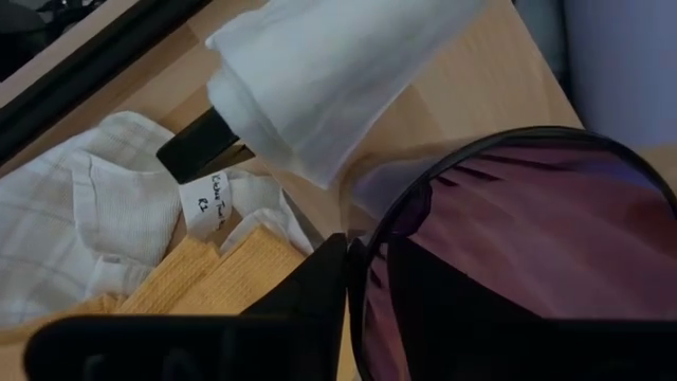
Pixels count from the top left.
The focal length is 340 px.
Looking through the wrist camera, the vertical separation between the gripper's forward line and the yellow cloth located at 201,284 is 2.9 inches down.
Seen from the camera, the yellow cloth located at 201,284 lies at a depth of 8.5 inches.
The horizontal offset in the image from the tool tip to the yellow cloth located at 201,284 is 3.9 inches left.
